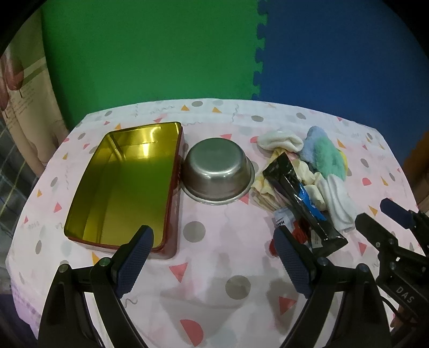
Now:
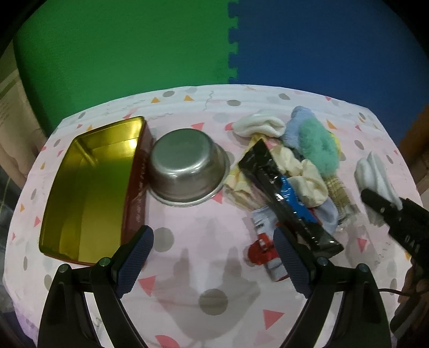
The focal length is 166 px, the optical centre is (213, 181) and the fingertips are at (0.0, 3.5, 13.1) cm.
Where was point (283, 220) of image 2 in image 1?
[300, 218]
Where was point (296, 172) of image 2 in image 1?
[310, 182]
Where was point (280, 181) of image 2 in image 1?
[299, 187]
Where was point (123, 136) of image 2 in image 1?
[157, 138]
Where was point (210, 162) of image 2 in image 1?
[240, 168]
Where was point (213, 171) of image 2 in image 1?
[241, 177]
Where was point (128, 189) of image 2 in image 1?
[171, 184]
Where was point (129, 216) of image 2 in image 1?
[170, 209]
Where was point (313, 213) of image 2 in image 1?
[323, 214]
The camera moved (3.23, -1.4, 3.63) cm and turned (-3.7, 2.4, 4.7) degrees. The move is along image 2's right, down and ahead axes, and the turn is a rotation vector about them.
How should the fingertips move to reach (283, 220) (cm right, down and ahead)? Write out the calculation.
Match in image 1: (300, 218)
Lens distortion: significant, but it mostly cancels in the depth
Corrected for the turn = (300, 218) rotated by (3.7, -2.4, -4.7) degrees = (293, 200)
Parallax in y = 200 − 220 = -20 px
Pixels from centre = 200 − 181 = 19 px
Depth = (focal length × move down − pixels from centre × move ahead) / parallax = (166 × (-1.4) − 19 × 3.63) / (-20) = (-232.4 − 68.97) / (-20) = -301.37 / (-20) = 15.1 cm
Right of the camera ≈ 7.0 cm
Down from the camera ≈ 3.9 cm
From the fingertips = (right, down, depth) − fingertips = (7.0, 3.9, 15.1) − (0.0, 3.5, 13.1) = (7.0, 0.4, 2.0) cm
Between the fingers? no
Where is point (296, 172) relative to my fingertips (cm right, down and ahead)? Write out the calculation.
Match in image 1: (310, 182)
Lens distortion: too large to triangulate
Depth by eye ≈ 18.4 cm
Right of the camera ≈ 10.1 cm
Down from the camera ≈ -1.1 cm
From the fingertips = (right, down, depth) − fingertips = (10.1, -1.1, 18.4) − (0.0, 3.5, 13.1) = (10.1, -4.6, 5.3) cm
Between the fingers? no
